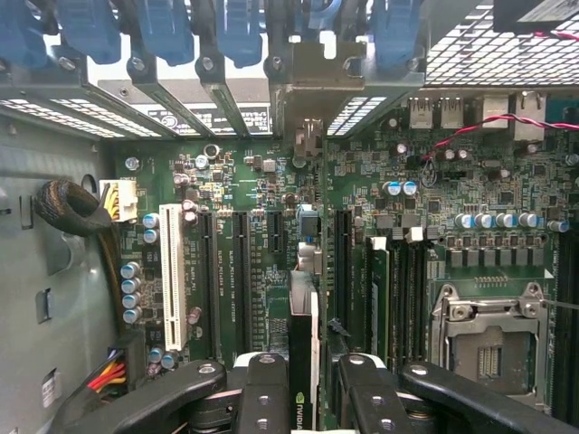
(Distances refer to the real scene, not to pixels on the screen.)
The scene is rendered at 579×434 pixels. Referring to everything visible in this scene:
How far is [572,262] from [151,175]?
26.8 centimetres

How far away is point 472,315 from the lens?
0.222m

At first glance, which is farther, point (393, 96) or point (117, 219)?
point (117, 219)

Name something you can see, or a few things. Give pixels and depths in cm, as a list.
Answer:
- green motherboard (452,181): 21.8 cm
- gpu (302,363): 12.5 cm
- square silvery processor socket (488,347): 22.6 cm

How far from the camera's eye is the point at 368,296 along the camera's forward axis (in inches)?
8.63

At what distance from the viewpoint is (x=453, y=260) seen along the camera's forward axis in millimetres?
219

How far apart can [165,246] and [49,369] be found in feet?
0.261

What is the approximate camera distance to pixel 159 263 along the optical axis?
0.710 feet

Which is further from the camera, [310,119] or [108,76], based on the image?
[310,119]

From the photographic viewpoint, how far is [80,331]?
0.610 feet

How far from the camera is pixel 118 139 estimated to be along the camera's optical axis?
0.205m

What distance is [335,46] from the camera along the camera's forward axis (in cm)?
10.2

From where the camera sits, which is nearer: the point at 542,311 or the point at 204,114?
the point at 204,114

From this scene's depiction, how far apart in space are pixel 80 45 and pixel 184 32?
28 mm

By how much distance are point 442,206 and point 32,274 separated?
8.62 inches

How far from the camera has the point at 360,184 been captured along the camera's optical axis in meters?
0.217

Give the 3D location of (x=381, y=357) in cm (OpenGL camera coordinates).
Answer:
(5.6, -8.2, -21.3)

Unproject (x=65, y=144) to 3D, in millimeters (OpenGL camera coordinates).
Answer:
(-111, 38, -175)
